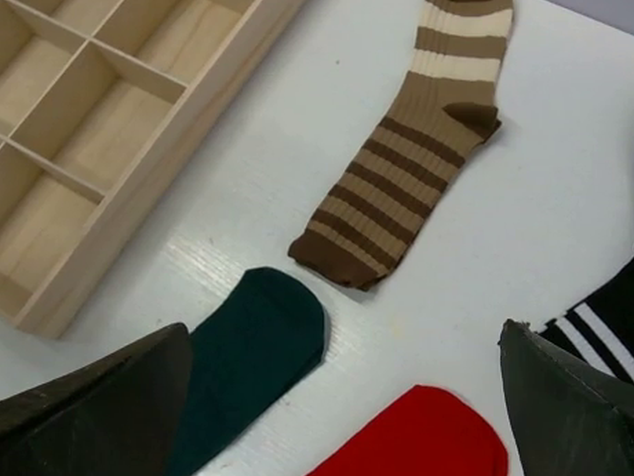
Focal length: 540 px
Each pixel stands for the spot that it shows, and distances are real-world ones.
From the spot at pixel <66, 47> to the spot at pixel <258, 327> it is 33.5 centimeters.
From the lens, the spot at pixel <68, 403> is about 9.4 centimeters away.
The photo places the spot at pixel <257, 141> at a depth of 47.6 centimeters.
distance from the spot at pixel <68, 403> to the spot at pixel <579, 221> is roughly 39.5 centimeters
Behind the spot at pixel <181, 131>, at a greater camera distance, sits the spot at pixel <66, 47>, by 8.2 centimeters.
